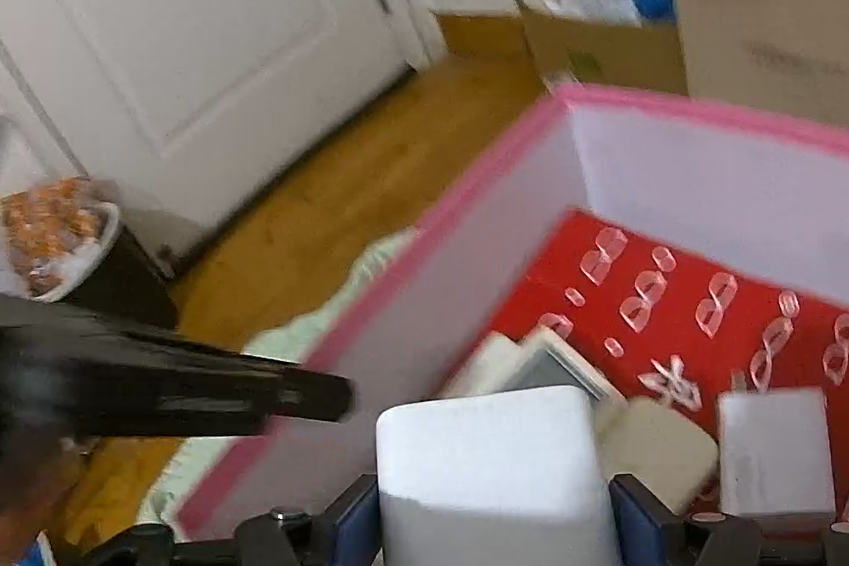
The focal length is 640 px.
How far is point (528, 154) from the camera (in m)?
0.321
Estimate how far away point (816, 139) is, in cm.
25.2
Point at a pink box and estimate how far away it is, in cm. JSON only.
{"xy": [836, 214], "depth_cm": 27.1}
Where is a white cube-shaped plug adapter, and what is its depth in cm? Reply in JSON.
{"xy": [495, 507], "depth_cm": 12.5}
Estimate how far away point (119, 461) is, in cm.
91.2
